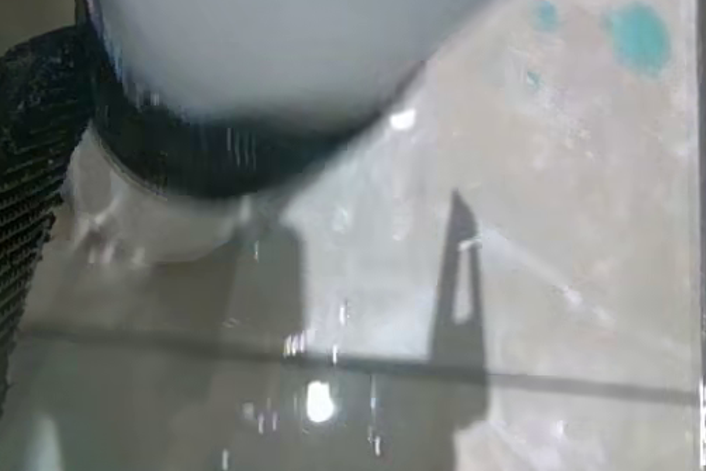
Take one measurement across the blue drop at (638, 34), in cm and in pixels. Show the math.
Actual size: about 3.0 cm
Edge pixels: (627, 4), (653, 75)
Size in pixels = sqrt((653 - 627)^2 + (75 - 4)^2) = 76 px
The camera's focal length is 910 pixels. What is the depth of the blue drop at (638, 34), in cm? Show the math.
Distance = focal length * actual size / size in pixels = 910 * 3.0 / 76 = 35.9 cm
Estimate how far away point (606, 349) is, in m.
0.314
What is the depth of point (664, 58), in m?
0.354
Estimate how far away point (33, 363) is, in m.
0.271
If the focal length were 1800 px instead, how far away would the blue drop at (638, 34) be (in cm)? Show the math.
Distance = focal length * actual size / size in pixels = 1800 * 3.0 / 76 = 71.1 cm
